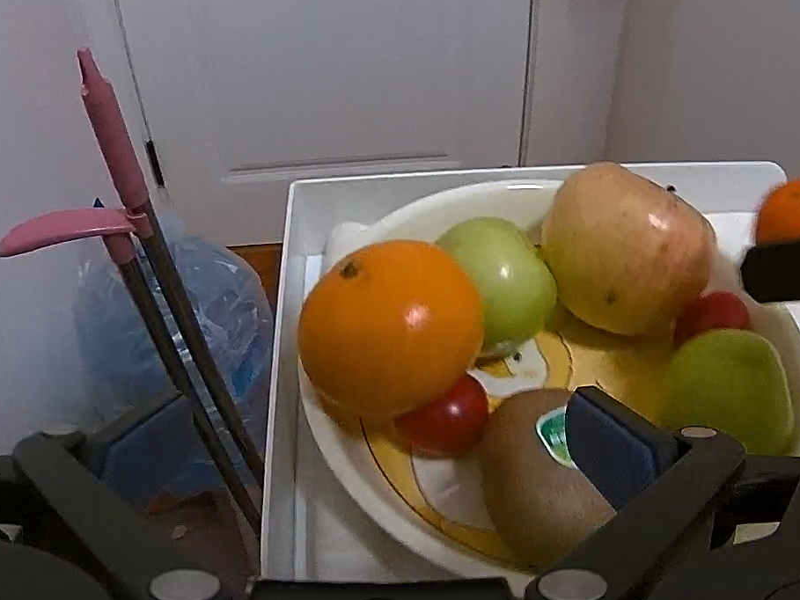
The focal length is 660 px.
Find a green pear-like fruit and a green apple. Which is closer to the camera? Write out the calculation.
Green pear-like fruit: at (728, 388), depth ~ 19.3 cm
Green apple: at (499, 282), depth ~ 23.7 cm
Depths: 19.3 < 23.7
Closer to the camera: green pear-like fruit
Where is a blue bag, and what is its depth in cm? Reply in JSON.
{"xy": [221, 299], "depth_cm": 84.0}
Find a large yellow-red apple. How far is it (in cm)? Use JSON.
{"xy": [627, 247], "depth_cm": 23.0}
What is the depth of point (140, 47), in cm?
113.7
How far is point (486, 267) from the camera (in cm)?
23.9
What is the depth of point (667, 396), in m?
0.210
